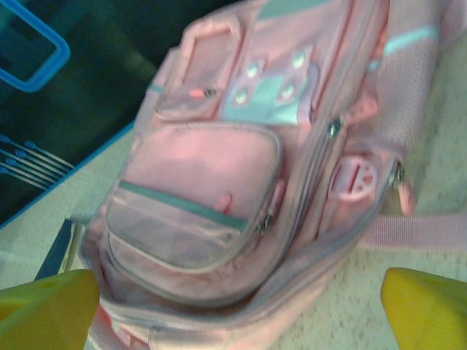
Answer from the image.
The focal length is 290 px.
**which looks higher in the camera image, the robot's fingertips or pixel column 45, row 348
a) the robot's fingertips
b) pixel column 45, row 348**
a)

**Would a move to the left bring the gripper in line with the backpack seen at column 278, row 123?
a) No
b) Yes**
a)

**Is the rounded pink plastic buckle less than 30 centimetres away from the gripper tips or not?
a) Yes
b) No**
a)

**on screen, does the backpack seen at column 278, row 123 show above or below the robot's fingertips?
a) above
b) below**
a)

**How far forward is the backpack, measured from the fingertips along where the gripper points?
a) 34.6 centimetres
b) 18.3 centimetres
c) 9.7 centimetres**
b)

